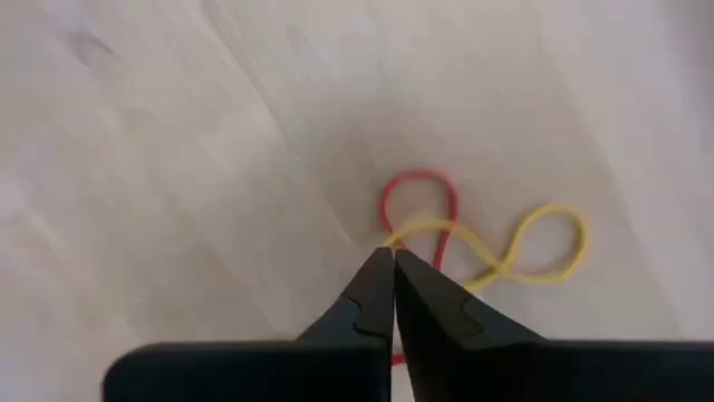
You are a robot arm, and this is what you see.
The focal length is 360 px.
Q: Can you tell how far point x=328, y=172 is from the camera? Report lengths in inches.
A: Roughly 5.2 in.
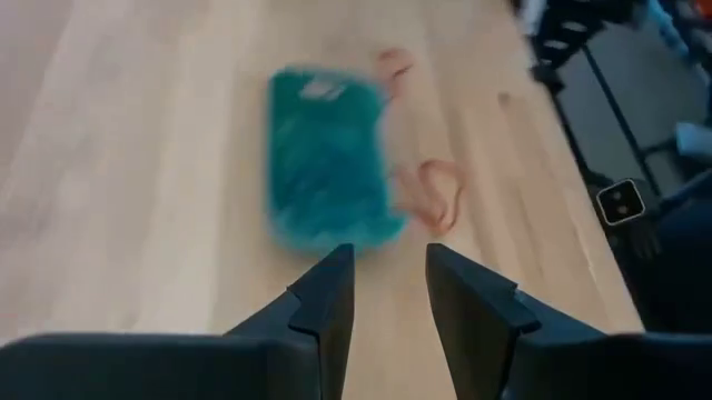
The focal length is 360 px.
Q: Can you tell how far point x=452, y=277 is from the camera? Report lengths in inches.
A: Roughly 3.3 in.
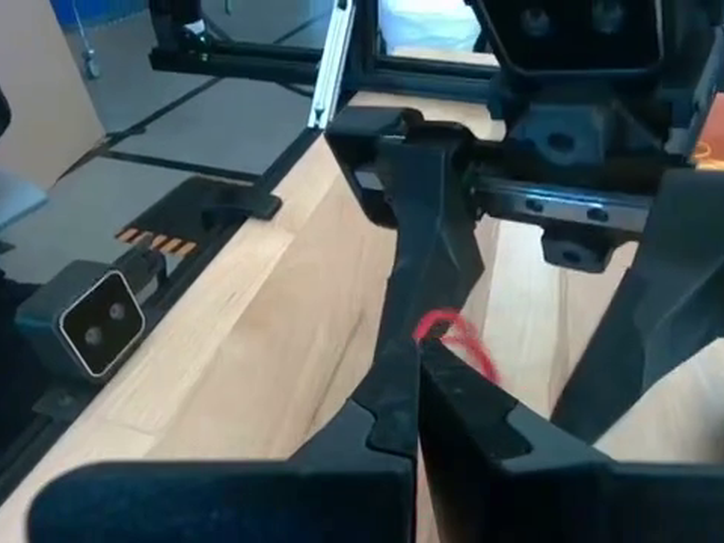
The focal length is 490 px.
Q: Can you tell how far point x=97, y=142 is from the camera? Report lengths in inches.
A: Roughly 92.1 in.
